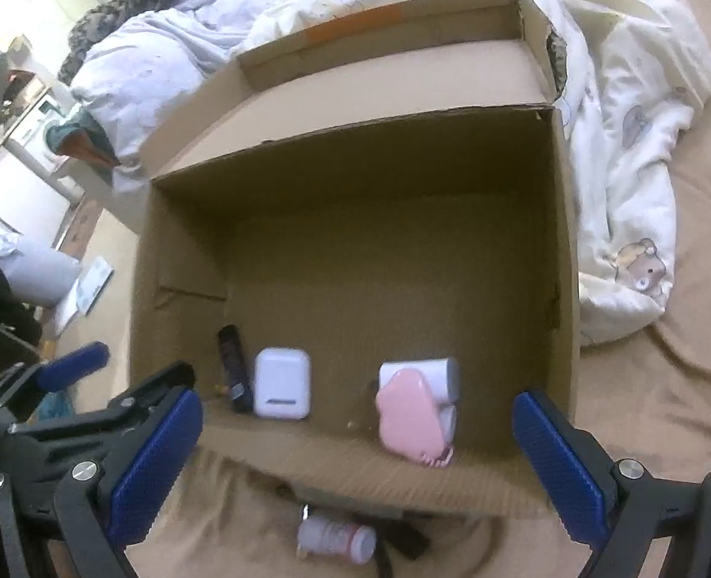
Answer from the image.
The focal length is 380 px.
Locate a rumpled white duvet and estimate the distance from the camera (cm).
(625, 64), 22.6cm
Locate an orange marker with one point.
I can't find the orange marker in this picture.
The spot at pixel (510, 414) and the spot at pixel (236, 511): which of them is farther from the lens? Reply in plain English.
The spot at pixel (236, 511) is further.
